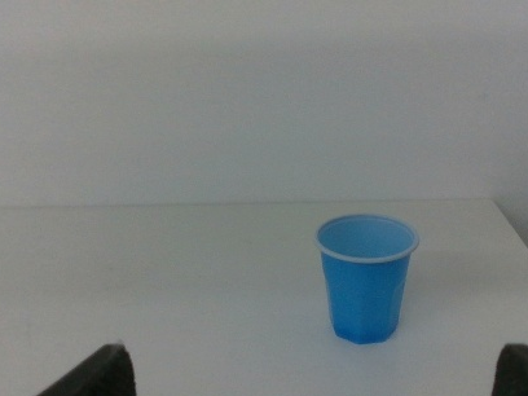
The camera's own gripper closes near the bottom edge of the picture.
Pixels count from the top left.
In a straight line, how far is the cup from the fingertips, in inches? Roughly is fine.
13
